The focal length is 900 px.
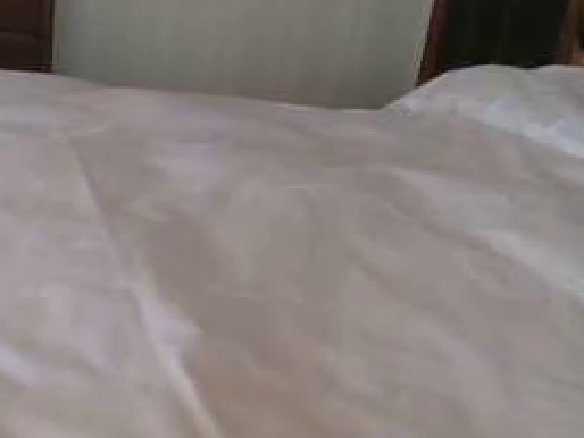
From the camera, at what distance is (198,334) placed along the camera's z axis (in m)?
0.571

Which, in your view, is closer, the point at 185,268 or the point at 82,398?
the point at 82,398

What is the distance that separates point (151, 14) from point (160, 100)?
216.4 cm

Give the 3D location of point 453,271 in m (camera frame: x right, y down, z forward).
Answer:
(0.140, 0.047, 0.790)

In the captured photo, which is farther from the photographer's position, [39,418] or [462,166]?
[462,166]

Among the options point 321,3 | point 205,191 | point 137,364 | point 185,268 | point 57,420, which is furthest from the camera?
point 321,3

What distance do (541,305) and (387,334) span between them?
0.170 metres

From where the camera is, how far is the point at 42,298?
599 millimetres

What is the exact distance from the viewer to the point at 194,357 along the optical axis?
54.0 centimetres

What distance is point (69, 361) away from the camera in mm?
525

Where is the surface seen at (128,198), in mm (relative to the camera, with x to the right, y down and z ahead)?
(-150, -18, 817)

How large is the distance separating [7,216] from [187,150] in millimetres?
311

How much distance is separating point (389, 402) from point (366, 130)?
83.9 cm

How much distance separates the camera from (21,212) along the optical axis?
29.13 inches

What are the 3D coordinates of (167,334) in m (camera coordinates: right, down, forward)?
(-0.080, 0.074, 0.565)

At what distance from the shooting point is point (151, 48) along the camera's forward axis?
132.24 inches

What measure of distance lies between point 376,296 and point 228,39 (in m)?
2.872

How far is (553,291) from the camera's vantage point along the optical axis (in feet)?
2.542

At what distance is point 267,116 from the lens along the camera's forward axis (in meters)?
1.332

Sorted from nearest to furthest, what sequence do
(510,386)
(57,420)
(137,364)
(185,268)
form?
(57,420) < (137,364) < (510,386) < (185,268)

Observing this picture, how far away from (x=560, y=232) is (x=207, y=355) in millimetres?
485

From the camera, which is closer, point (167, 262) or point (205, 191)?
point (167, 262)

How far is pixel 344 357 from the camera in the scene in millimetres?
592
